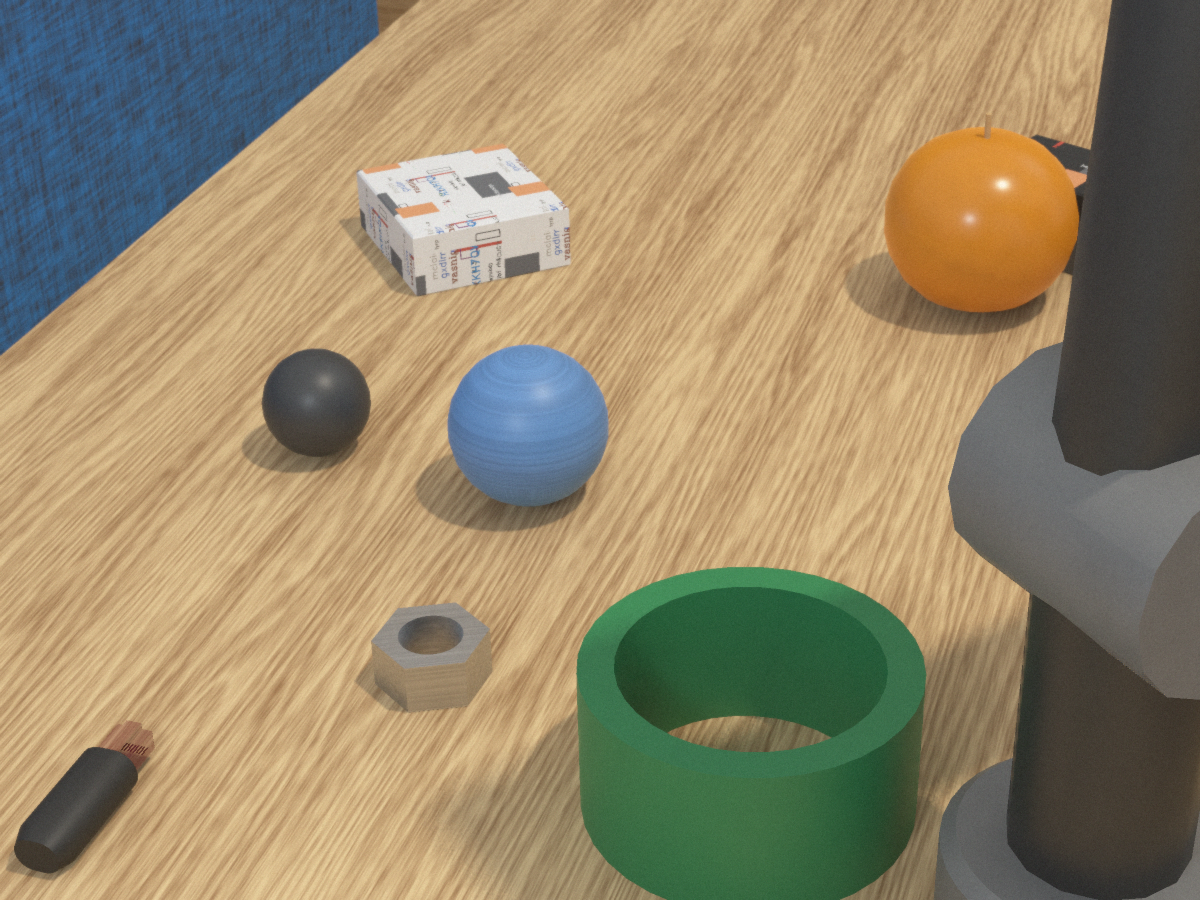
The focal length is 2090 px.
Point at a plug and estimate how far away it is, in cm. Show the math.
Position in the image: (83, 799)
Edges: (62, 777), (109, 815)
Size in pixels = √((109 - 62)² + (815 - 777)²) = 60 px
Real size ≈ 1.8 cm
Depth = focal length · real size / size in pixels = 2090 · 1.8 / 60 = 62.7 cm
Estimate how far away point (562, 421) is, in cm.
71.0
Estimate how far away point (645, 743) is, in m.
0.554
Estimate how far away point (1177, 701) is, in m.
0.487
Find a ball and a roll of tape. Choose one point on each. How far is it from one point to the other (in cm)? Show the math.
Ball: at (528, 425), depth ≈ 70.7 cm
Roll of tape: at (749, 801), depth ≈ 54.5 cm
Offset across the image ≈ 11.8 cm
Depth offset = 70.7 - 54.5 = 16.2 cm
Distance = √(offset across the image² + depth offset²) = √(11.8² + 16.2²) = 20.0 cm
